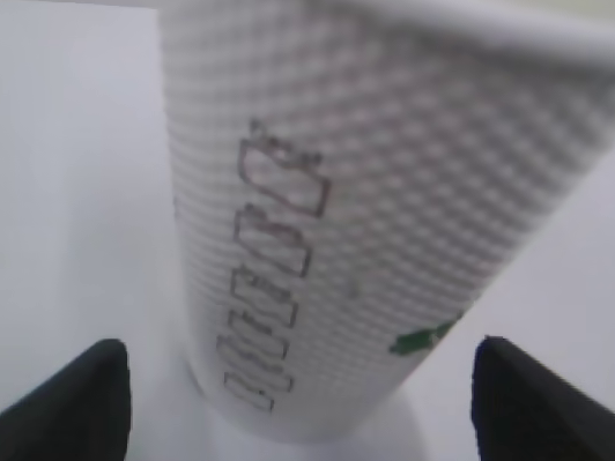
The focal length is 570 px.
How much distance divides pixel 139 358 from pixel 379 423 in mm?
61

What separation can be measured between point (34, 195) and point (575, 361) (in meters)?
0.164

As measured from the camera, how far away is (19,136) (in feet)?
0.604

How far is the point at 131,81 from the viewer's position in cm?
21.9

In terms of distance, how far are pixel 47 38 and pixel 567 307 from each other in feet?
0.706

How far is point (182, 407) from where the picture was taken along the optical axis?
0.132 metres

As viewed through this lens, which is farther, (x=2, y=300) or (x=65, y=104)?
(x=65, y=104)

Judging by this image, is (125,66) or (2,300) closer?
(2,300)

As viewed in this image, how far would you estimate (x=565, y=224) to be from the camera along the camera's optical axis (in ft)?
0.684

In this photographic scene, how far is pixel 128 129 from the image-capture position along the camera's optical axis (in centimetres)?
19.8

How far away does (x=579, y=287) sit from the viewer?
0.187 meters

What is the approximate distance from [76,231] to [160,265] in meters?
0.026

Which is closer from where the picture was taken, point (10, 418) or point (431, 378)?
point (10, 418)

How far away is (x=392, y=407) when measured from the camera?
0.143m

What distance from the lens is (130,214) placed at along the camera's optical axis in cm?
17.1

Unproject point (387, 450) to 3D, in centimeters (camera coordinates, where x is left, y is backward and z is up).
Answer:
(-1.9, -13.5, -5.2)

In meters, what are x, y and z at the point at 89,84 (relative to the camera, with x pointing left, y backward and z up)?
(0.081, -0.211, 0.054)

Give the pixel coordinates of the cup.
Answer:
(384,205)
